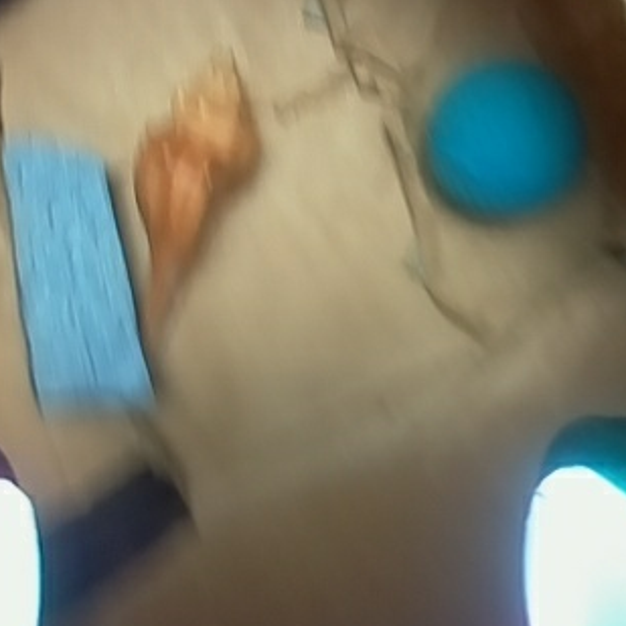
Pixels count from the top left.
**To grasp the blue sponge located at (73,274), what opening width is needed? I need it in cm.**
Approximately 2.7 cm.

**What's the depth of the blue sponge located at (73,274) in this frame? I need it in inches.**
The depth is 6.6 in.

